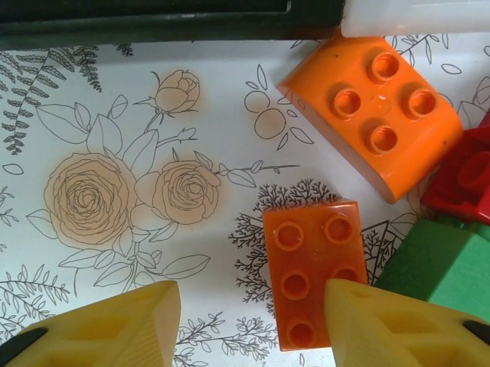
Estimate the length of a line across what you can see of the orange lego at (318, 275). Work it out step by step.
True size ≈ 4.7 cm
Edges: (309, 206), (327, 345)
Apparent size = √((327 − 309)² + (345 − 206)²) = 140 px
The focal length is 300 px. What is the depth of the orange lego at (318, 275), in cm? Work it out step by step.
Distance = focal length × true size / apparent size = 300 × 4.7 / 140 = 10.1 cm
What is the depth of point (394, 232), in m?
0.115
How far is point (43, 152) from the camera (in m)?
0.124
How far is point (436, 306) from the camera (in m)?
0.071
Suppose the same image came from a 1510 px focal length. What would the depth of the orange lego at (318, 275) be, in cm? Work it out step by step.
Distance = focal length × true size / apparent size = 1510 × 4.7 / 140 = 50.7 cm
